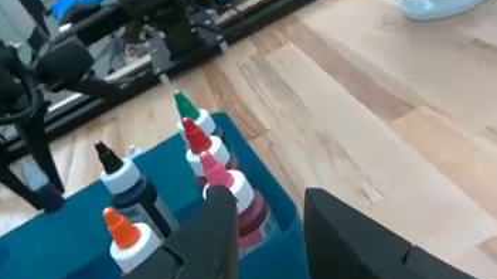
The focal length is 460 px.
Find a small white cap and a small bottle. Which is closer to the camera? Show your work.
Small white cap: pixel (122, 179), depth ≈ 34.3 cm
Small bottle: pixel (258, 227), depth ≈ 27.1 cm
Compare the depths: 27.1 < 34.3
Closer to the camera: small bottle
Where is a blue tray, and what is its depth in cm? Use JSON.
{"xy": [47, 265], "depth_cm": 43.1}
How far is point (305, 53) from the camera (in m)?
0.597
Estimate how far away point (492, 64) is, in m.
0.408
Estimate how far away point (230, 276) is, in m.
0.083
